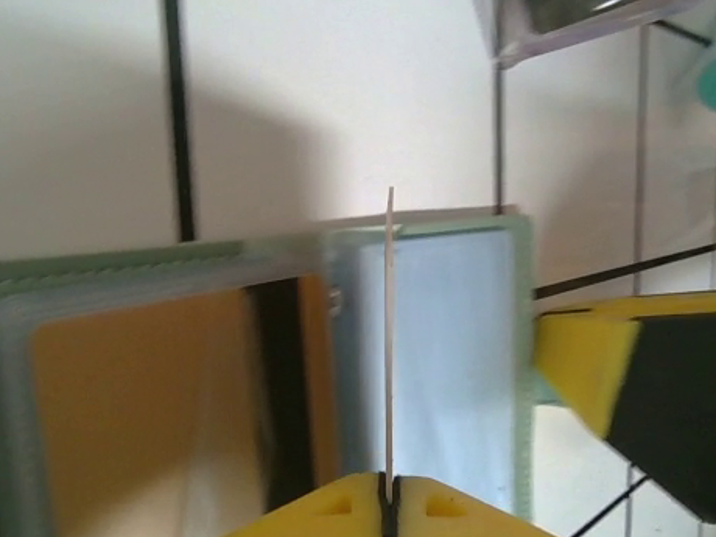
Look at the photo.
Is point 355,84 nearer the camera than point 157,39, or is it the reverse?
point 157,39
Work out how far point 117,517 is from the camera's viewpoint.
10.0 cm
What's the z-distance of point 153,308 from the camera?
10.2 cm
Is point 540,293 or is point 106,234 the farther one from the camera?
point 540,293
